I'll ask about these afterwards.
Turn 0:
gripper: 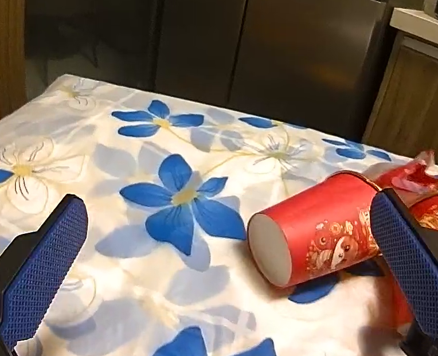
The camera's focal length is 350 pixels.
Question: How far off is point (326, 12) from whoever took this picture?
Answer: 72.3 cm

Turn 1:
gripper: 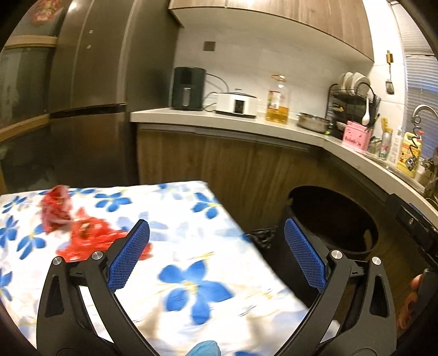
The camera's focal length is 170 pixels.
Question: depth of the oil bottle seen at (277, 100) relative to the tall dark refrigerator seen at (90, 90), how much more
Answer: 39.3 cm

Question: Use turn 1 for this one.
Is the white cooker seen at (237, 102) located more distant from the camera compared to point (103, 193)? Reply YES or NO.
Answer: YES

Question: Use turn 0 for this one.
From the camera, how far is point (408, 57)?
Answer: 75.3 cm

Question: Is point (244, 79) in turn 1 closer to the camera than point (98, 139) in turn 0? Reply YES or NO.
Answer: NO

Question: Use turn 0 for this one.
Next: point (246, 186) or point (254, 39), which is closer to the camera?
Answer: Point (246, 186)

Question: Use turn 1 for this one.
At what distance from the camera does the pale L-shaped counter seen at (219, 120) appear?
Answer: 72.1 cm

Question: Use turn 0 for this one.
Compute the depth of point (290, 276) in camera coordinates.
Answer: 20.1 cm

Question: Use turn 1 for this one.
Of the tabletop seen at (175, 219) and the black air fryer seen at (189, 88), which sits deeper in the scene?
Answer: The black air fryer

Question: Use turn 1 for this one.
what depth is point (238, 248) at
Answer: 27.2 cm

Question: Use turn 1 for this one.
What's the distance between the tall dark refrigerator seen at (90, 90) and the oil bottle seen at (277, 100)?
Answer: 108.8 cm

